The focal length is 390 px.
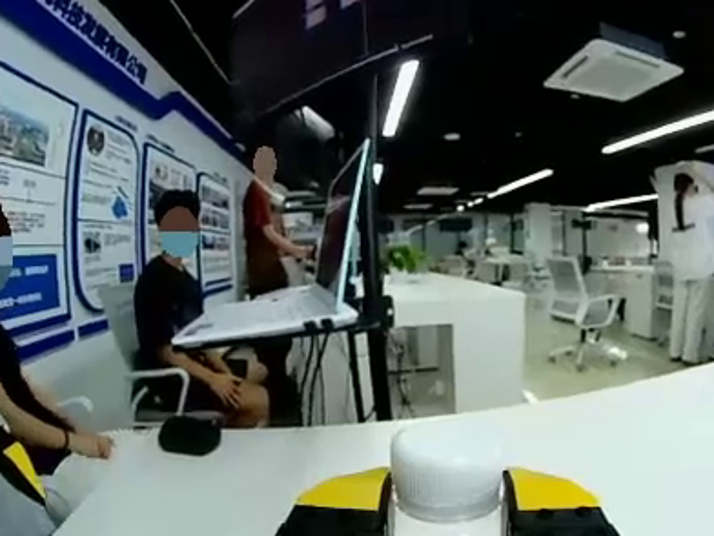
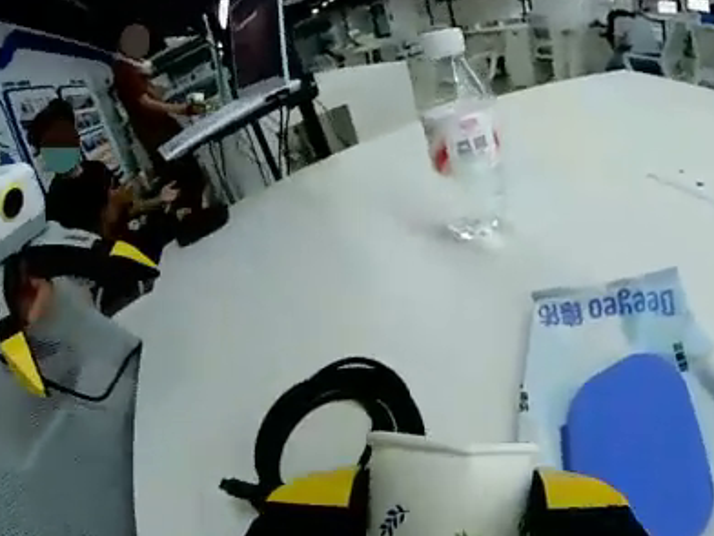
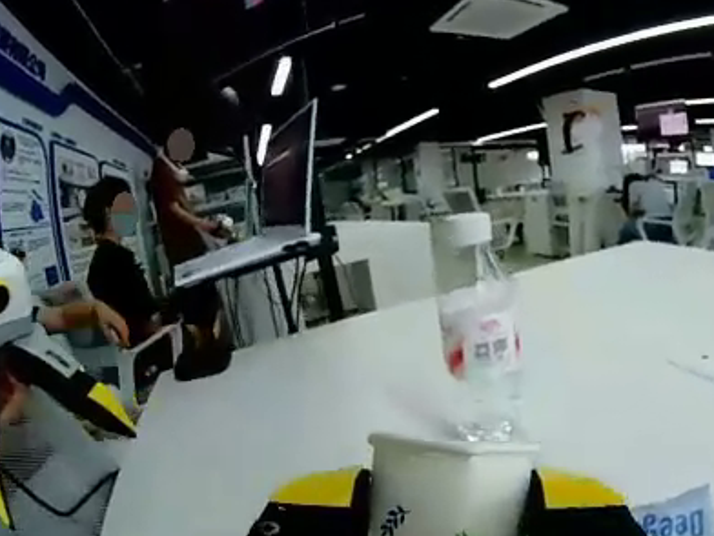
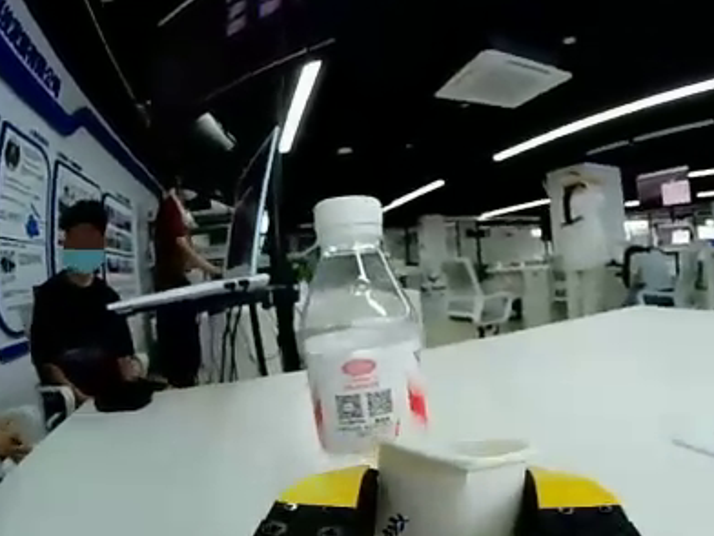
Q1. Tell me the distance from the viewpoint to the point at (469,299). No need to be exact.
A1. 10 ft

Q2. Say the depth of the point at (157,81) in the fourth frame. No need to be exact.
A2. 3 ft

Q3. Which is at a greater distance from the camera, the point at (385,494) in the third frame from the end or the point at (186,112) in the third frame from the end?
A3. The point at (186,112) in the third frame from the end

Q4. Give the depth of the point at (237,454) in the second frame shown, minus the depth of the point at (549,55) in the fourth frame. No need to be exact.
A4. -8 ft

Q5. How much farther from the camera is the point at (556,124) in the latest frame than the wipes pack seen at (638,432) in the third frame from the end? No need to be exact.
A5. 13 ft

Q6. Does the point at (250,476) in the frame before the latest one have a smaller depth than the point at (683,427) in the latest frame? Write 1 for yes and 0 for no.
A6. 0

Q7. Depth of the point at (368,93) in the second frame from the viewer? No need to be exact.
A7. 6 ft

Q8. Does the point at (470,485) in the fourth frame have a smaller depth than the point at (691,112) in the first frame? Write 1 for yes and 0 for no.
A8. 1

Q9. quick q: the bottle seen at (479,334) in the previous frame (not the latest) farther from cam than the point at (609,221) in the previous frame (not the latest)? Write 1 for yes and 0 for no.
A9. 0

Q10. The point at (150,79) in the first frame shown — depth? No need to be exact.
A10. 8 ft

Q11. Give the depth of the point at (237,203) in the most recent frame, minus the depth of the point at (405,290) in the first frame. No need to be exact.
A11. -4 ft

